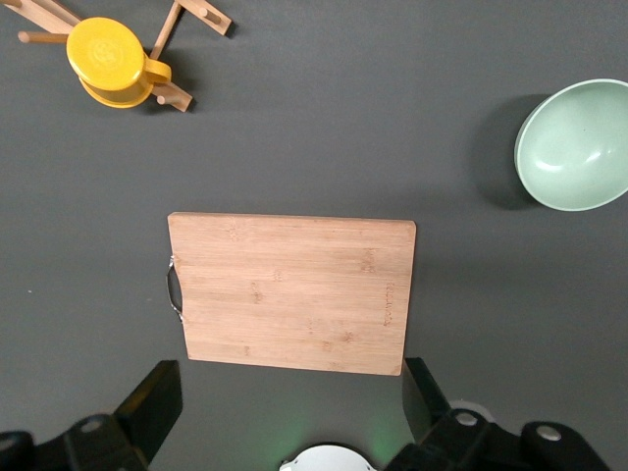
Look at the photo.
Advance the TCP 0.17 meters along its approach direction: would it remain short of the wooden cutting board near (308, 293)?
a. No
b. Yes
b
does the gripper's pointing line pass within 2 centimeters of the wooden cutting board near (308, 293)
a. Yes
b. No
b
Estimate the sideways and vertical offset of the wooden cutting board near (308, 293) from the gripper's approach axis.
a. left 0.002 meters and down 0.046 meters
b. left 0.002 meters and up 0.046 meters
a
